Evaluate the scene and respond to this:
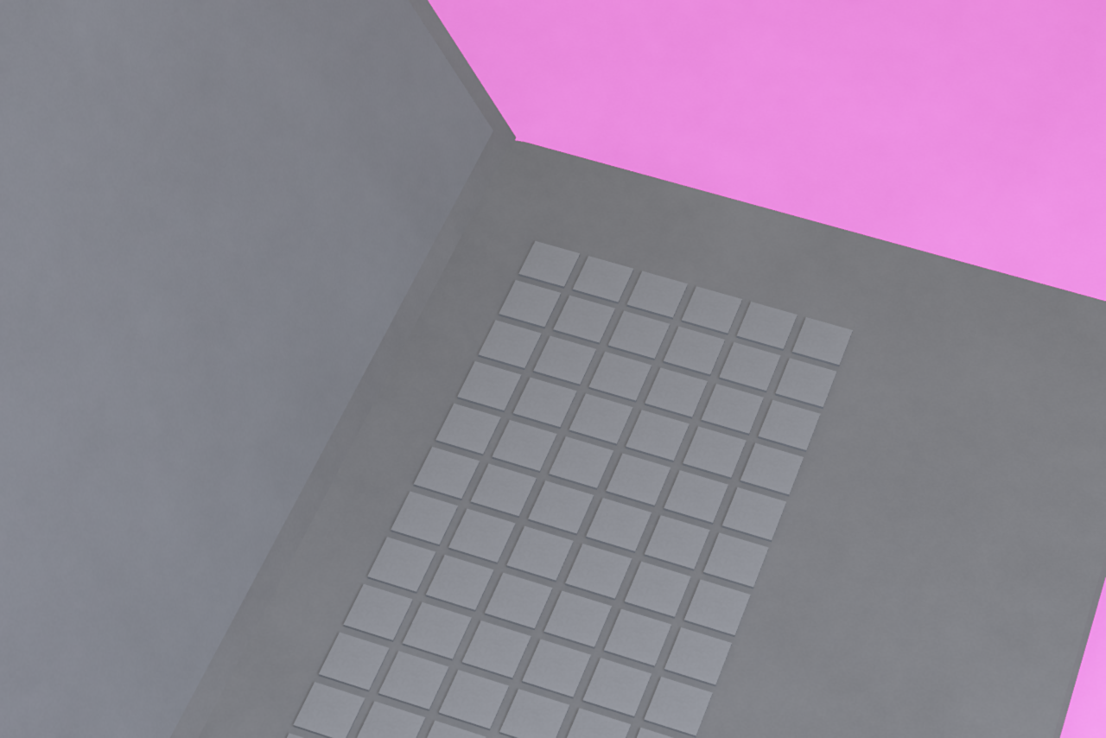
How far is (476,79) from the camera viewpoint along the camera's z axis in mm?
957

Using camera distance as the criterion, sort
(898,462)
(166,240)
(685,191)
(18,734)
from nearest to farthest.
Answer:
(18,734) → (166,240) → (898,462) → (685,191)

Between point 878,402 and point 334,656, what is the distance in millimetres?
198

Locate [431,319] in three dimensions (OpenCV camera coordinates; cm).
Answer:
(-4.0, -1.6, 91.6)

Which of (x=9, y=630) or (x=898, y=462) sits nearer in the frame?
(x=9, y=630)

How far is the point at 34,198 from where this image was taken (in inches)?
30.62

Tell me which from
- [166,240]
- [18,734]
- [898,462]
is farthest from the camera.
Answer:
[898,462]

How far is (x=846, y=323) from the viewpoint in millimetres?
920

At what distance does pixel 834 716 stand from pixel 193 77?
26.9 centimetres

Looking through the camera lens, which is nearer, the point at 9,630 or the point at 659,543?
the point at 9,630

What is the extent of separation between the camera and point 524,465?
87.6cm

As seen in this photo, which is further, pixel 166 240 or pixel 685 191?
pixel 685 191

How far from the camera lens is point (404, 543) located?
2.806 ft

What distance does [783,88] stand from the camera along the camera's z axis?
100.8 centimetres

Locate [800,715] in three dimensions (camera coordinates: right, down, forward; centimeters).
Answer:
(7.3, 10.2, 82.0)

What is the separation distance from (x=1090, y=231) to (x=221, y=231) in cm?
31.3

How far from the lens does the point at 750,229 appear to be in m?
0.946

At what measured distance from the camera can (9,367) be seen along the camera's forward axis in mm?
763

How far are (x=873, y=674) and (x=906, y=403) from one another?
107mm

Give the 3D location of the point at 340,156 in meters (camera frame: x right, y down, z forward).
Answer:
(-0.068, -0.068, 0.891)

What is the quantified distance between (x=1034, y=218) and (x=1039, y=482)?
0.128m

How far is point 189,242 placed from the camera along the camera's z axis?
82.8 centimetres

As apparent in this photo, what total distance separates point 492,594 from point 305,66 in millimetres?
178
